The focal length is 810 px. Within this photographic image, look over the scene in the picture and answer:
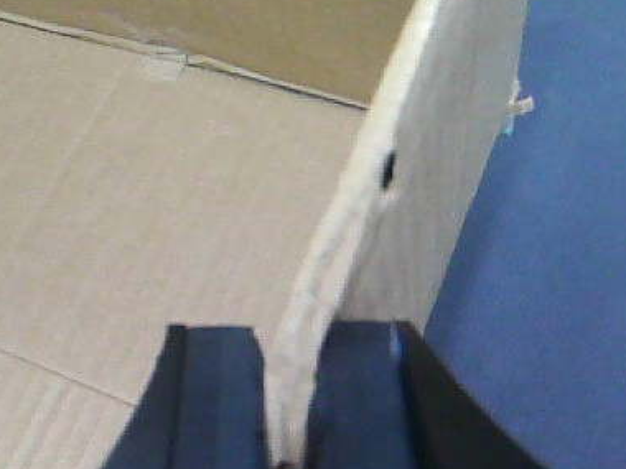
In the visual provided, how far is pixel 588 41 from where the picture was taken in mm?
562

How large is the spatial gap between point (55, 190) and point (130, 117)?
0.148 ft

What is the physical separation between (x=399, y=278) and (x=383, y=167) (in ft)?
0.164

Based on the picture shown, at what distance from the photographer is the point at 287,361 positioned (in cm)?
10.0

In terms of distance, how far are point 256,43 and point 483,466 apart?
0.270m

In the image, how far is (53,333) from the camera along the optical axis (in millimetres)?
312

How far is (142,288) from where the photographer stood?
31.8 cm

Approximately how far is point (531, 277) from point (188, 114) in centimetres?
22.6

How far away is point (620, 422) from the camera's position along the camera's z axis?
16.59 inches

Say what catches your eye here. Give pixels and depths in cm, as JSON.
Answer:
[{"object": "carton", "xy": [2, 203], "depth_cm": 34.1}]

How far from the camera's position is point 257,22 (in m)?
0.317

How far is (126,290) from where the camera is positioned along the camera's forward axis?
0.318 metres

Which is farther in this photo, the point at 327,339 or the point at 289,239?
the point at 289,239

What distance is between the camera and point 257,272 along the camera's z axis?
12.34 inches

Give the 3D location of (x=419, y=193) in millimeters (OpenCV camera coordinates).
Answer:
(18, -7, 141)

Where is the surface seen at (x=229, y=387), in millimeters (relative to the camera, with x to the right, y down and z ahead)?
(-9, 17, 93)

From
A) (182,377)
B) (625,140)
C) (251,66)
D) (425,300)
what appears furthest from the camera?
(625,140)

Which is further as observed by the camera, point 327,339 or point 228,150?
point 228,150
